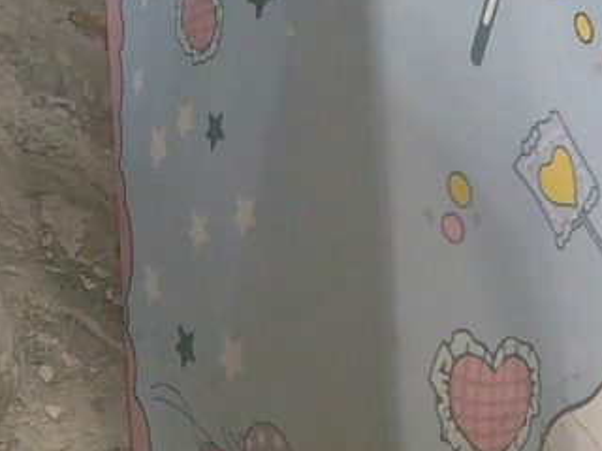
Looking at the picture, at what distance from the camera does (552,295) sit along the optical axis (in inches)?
3.45

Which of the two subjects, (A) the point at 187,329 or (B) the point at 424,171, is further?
(A) the point at 187,329

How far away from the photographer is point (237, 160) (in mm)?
97

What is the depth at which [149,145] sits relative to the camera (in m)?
0.12

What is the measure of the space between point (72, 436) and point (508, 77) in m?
0.09

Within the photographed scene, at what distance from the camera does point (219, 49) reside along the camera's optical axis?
0.10 meters

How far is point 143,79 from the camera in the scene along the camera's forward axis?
11.9 cm

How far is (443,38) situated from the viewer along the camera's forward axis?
0.08 meters

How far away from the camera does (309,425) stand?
85 mm

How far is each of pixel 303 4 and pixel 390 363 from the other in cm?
4.1

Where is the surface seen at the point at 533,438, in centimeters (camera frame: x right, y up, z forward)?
(2.7, -2.5, 8.4)

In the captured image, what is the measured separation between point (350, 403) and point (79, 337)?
2.68 inches

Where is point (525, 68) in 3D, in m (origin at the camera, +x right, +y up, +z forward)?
(0.026, 0.018, 0.086)

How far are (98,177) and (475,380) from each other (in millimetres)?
81

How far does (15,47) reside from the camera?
0.410 ft

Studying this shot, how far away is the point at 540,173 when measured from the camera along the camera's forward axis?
0.286ft

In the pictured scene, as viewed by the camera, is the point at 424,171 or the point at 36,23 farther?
the point at 36,23

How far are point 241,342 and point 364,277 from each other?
0.03 m

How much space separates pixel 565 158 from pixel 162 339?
6.7cm

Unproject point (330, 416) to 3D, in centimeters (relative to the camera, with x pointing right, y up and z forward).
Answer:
(0.3, -2.1, 8.1)

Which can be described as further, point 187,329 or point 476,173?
point 187,329
